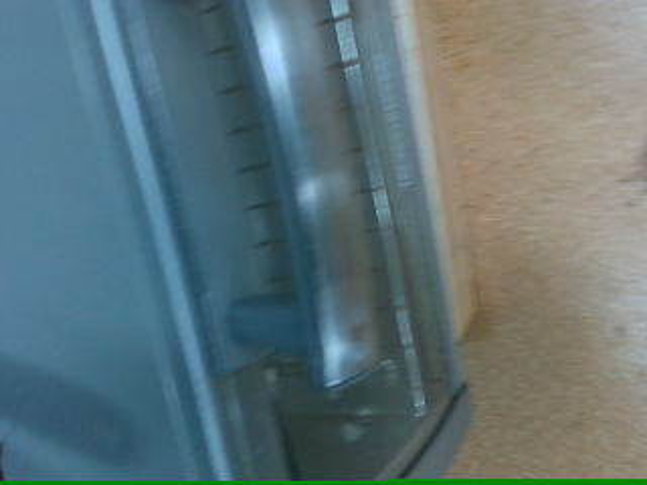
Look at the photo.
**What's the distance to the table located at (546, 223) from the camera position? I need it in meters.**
Approx. 0.372 meters.

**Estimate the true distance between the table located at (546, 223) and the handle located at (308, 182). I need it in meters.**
Approx. 0.266 meters.

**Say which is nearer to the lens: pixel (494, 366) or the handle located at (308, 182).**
The handle located at (308, 182).

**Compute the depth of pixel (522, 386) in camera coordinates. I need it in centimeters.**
Approx. 39.7 centimeters.

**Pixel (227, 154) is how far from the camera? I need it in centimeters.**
Approx. 18.6 centimeters.

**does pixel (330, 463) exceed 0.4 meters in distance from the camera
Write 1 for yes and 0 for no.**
0

